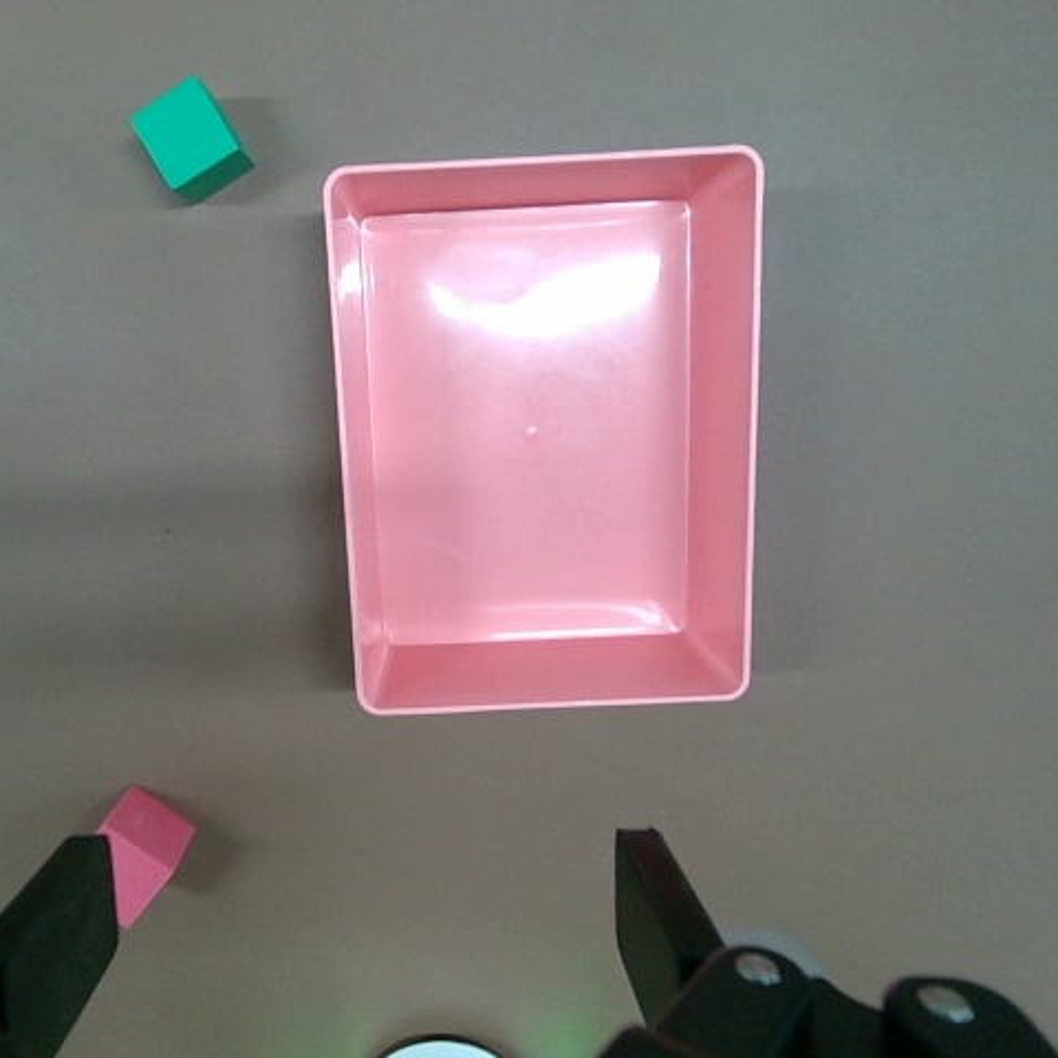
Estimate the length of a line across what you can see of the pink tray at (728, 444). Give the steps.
True size: about 32.6 cm
Edge pixels: (541, 159), (567, 707)
Size in pixels = sqrt((567 - 541)^2 + (707 - 159)^2) = 549 px
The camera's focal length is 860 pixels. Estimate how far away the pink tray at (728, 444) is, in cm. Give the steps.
Distance = focal length * true size / size in pixels = 860 * 32.6 / 549 = 51.1 cm
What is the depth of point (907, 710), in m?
0.63
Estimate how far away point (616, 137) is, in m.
0.55
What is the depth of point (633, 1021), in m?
0.69
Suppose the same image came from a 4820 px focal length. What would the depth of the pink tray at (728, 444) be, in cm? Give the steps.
Distance = focal length * true size / size in pixels = 4820 * 32.6 / 549 = 286.2 cm
